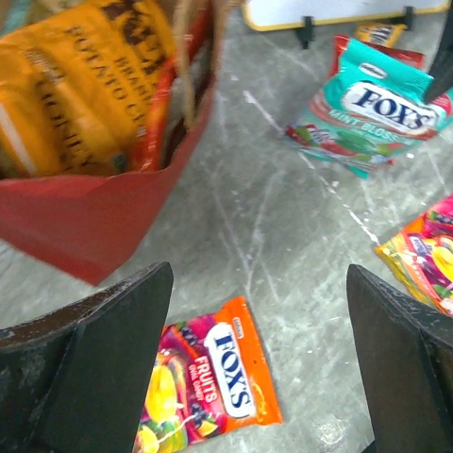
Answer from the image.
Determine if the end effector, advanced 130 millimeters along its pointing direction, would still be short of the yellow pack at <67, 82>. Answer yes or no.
Yes.
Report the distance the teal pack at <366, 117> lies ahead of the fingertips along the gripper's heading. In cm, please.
Approximately 22.0 centimeters.
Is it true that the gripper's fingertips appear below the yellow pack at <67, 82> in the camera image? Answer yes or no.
Yes.
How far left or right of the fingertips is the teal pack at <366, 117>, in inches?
Should be 3.3 inches right.
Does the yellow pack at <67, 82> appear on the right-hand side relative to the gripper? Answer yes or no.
No.
